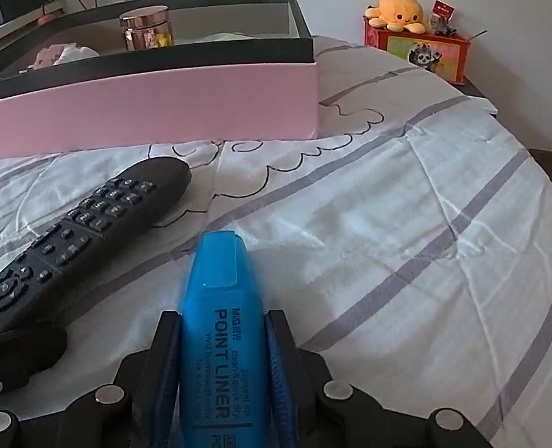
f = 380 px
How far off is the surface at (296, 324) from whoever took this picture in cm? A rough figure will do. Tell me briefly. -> Depth: 12 centimetres.
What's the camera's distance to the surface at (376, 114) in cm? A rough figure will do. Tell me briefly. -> Around 23 centimetres.
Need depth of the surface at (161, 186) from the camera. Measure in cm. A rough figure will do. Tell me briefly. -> About 15 centimetres from the camera.
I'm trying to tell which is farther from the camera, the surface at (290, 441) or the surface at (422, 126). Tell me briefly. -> the surface at (422, 126)
